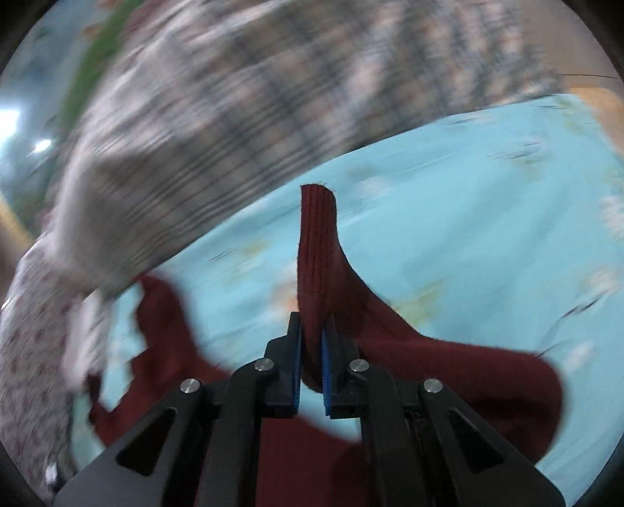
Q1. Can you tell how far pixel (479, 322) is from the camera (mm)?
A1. 139 mm

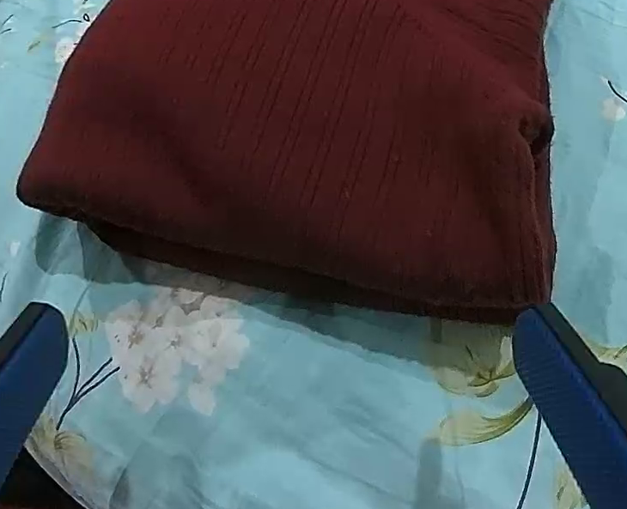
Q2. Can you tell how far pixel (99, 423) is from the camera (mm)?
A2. 212 mm

